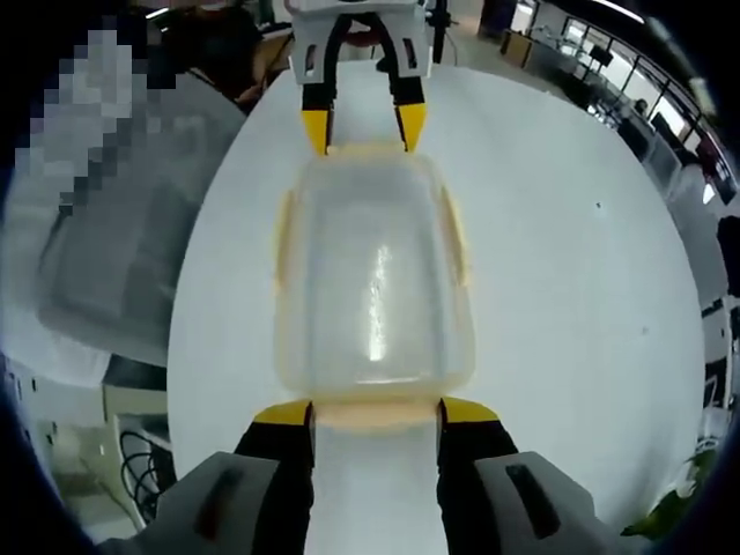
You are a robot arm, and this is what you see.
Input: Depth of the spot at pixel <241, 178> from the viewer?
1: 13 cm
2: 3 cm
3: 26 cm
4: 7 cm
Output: 3
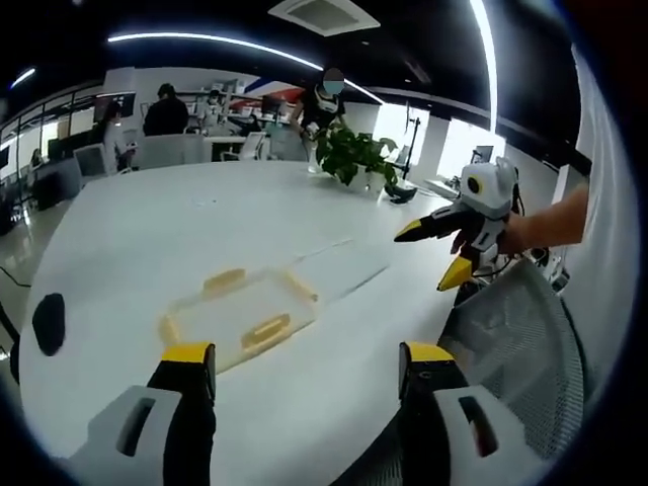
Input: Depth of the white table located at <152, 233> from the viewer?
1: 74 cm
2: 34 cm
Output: 2
